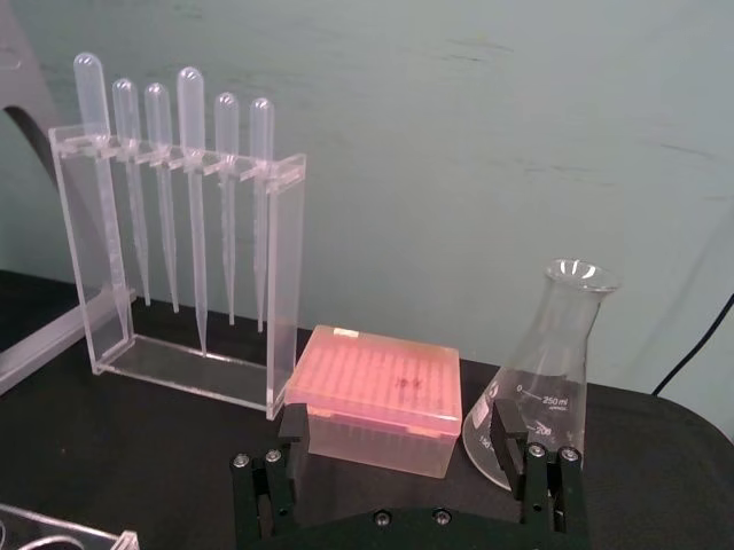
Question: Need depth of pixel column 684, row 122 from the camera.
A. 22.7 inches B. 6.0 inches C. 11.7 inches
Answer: A

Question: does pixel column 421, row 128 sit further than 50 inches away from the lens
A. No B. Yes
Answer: A

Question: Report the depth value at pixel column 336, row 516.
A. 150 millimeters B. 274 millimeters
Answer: B

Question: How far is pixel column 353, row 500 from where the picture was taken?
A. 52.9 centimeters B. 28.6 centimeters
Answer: B

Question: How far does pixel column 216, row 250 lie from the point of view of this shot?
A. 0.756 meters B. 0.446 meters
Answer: A

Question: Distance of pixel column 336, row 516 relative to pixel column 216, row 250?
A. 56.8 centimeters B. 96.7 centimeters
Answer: A

